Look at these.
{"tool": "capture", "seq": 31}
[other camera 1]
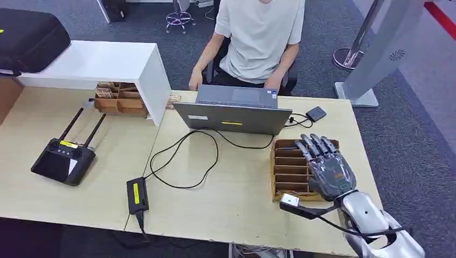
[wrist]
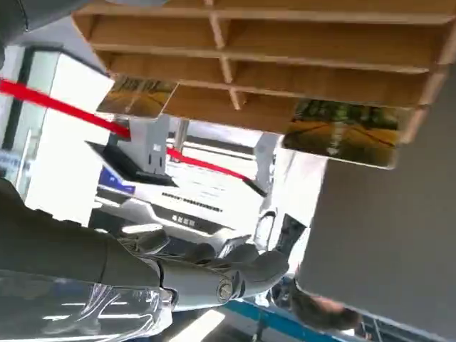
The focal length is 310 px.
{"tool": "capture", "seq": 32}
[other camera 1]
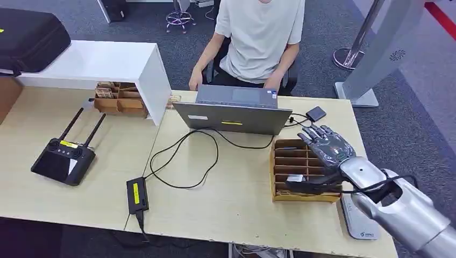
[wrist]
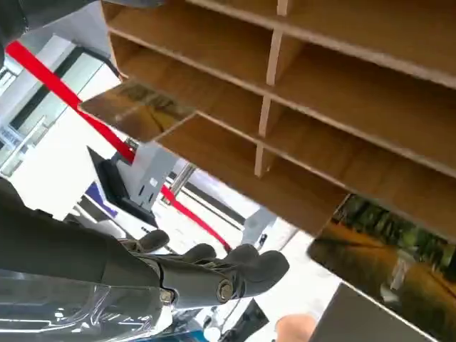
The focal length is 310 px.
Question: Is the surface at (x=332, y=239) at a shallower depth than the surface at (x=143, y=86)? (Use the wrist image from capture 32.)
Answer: Yep.

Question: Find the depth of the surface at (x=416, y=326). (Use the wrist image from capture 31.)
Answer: About 24.6 cm.

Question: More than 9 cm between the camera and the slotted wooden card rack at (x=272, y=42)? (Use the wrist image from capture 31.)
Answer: Yep.

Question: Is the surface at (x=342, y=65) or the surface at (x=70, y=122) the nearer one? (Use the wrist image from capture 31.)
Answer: The surface at (x=342, y=65).

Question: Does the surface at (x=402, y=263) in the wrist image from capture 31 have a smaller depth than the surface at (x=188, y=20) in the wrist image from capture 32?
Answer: Nope.

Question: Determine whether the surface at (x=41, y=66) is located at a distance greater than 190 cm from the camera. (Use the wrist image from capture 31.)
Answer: Yep.

